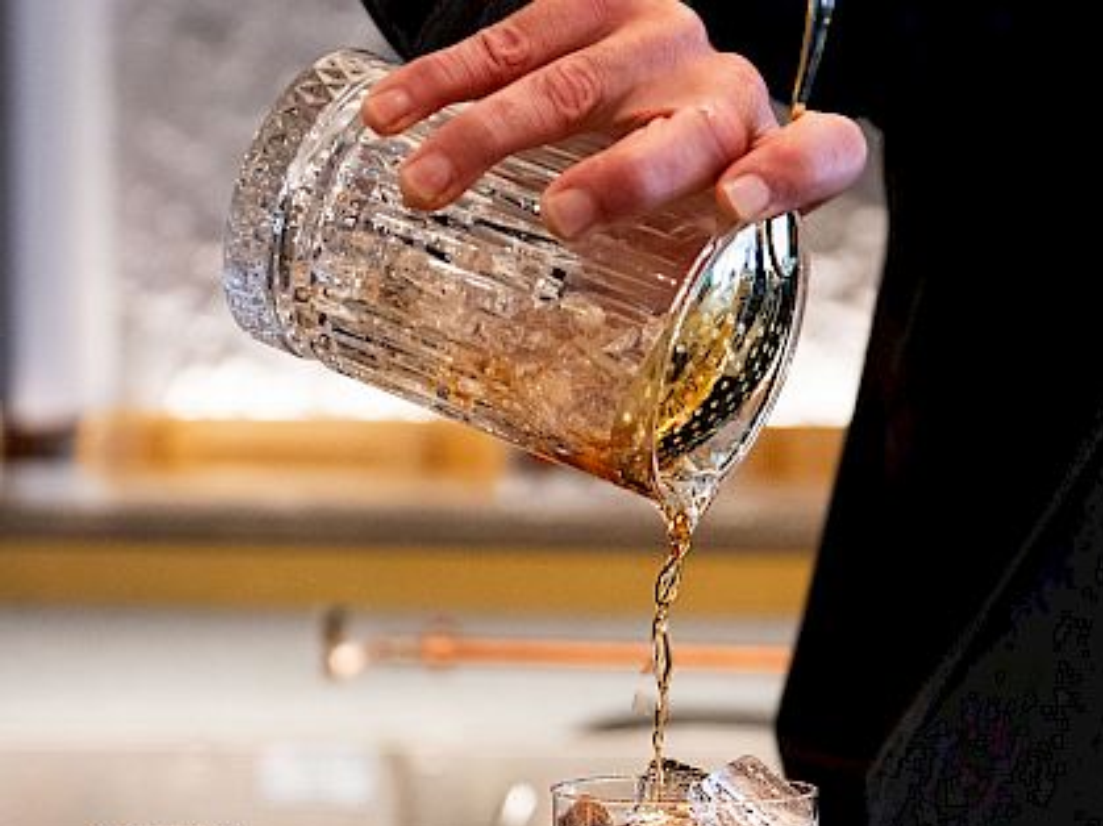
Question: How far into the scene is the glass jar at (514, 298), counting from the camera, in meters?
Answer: 1.255

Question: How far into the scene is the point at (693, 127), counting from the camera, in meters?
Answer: 1.219

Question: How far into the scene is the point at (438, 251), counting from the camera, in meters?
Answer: 1.271

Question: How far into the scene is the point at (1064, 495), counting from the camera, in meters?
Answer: 1.529

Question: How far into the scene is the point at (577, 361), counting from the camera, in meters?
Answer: 1.239

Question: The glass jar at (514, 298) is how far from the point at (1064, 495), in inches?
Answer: 13.2

